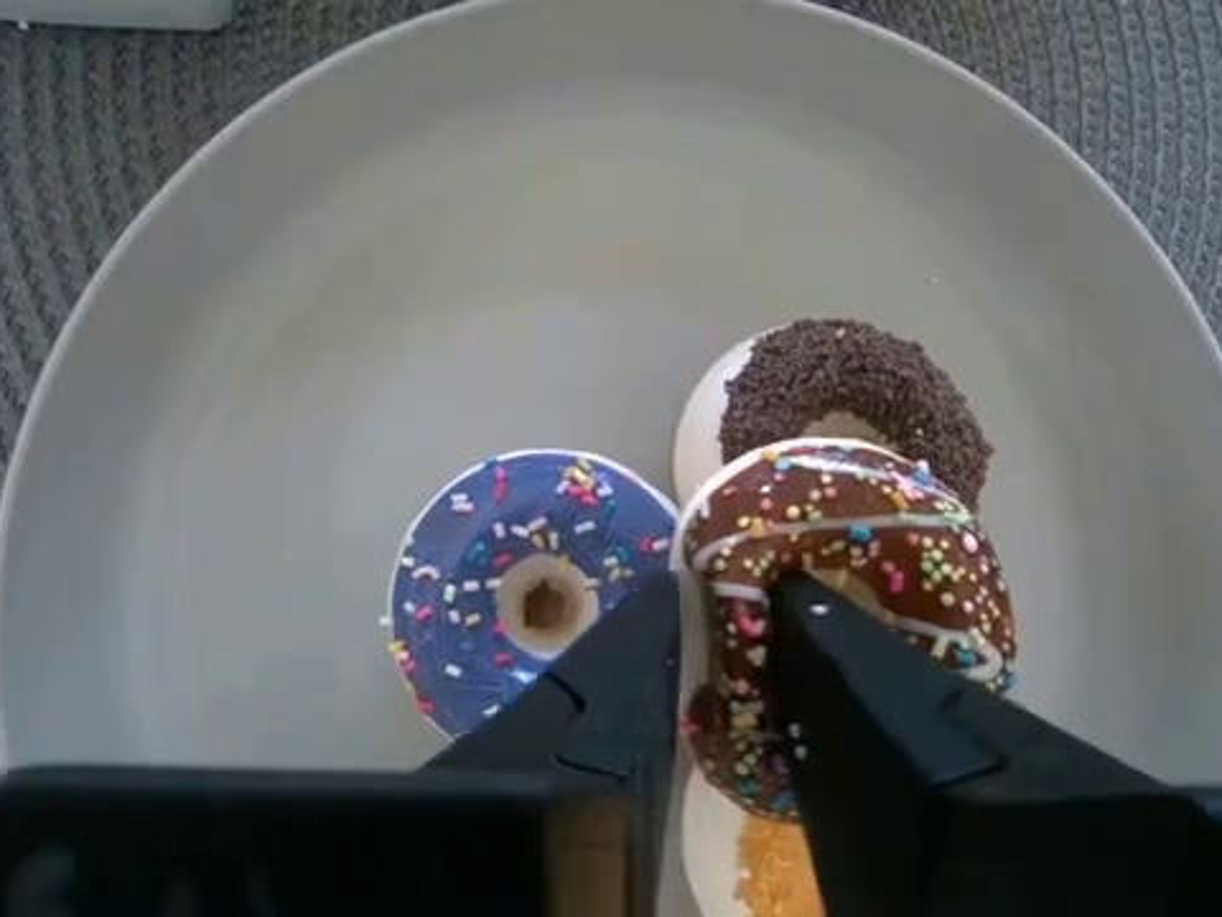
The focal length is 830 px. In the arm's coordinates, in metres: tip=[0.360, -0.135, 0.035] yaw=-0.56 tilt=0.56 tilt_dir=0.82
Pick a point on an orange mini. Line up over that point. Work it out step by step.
Orange mini: pixel (772, 874)
Spot straight below the gripper: (702, 612)
Error right in the picture: about 0.010 m
Error up in the picture: about -0.034 m
Picture right, in the arm's axes = (cos(yaw), sin(yaw)) = (cos(-0.56), sin(-0.56)) = (0.847, -0.531)
Picture up, in the arm's axes = (-sin(yaw), cos(yaw)) = (0.531, 0.847)
Move = error right * picture right + error up * picture up = 0.010 * (0.847, -0.531) + (-0.034) * (0.531, 0.847) = (-0.010, -0.034) m
New position = tip + move = (0.360, -0.135) + (-0.010, -0.034) = (0.350, -0.169) m
Length of the move = sqrt((-0.010)^2 + (-0.034)^2) = 0.035 m
Lined up before moving (within 0.02 m)? 0.035 >= 0.02, so no
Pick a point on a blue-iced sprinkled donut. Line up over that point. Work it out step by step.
Blue-iced sprinkled donut: pixel (523, 584)
Spot straight below the gripper: (702, 612)
Error right in the picture: about -0.024 m
Error up in the picture: about 0.005 m
Picture right, in the arm's axes = (cos(yaw), sin(yaw)) = (cos(-0.56), sin(-0.56)) = (0.847, -0.531)
Picture up, in the arm's axes = (-sin(yaw), cos(yaw)) = (0.531, 0.847)
Move = error right * picture right + error up * picture up = -0.024 * (0.847, -0.531) + 0.005 * (0.531, 0.847) = (-0.018, 0.017) m
New position = tip + move = (0.360, -0.135) + (-0.018, 0.017) = (0.342, -0.118) m
Length of the move = sqrt((-0.018)^2 + 0.017^2) = 0.025 m
Lined up before moving (within 0.02 m)? 0.025 >= 0.02, so no
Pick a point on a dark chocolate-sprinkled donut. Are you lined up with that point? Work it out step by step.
Dark chocolate-sprinkled donut: pixel (854, 401)
Spot straight below the gripper: (702, 612)
Error right in the picture: about 0.026 m
Error up in the picture: about 0.033 m
Picture right, in the arm's axes = (cos(yaw), sin(yaw)) = (cos(-0.56), sin(-0.56)) = (0.847, -0.531)
Picture up, in the arm's axes = (-sin(yaw), cos(yaw)) = (0.531, 0.847)
Move = error right * picture right + error up * picture up = 0.026 * (0.847, -0.531) + 0.033 * (0.531, 0.847) = (0.040, 0.014) m
New position = tip + move = (0.360, -0.135) + (0.040, 0.014) = (0.400, -0.121) m
Length of the move = sqrt(0.040^2 + 0.014^2) = 0.042 m
Lined up (within 0.02 m)? 0.042 >= 0.02, so no
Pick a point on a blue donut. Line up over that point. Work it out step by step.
Blue donut: pixel (462, 599)
Spot straight below the gripper: (702, 612)
Error right in the picture: about -0.033 m
Error up in the picture: about 0.003 m
Picture right, in the arm's axes = (cos(yaw), sin(yaw)) = (cos(-0.56), sin(-0.56)) = (0.847, -0.531)
Picture up, in the arm's axes = (-sin(yaw), cos(yaw)) = (0.531, 0.847)
Move = error right * picture right + error up * picture up = -0.033 * (0.847, -0.531) + 0.003 * (0.531, 0.847) = (-0.026, 0.020) m
New position = tip + move = (0.360, -0.135) + (-0.026, 0.020) = (0.334, -0.115) m
Length of the move = sqrt((-0.026)^2 + 0.020^2) = 0.033 m
Lined up before moving (within 0.02 m)? 0.033 >= 0.02, so no
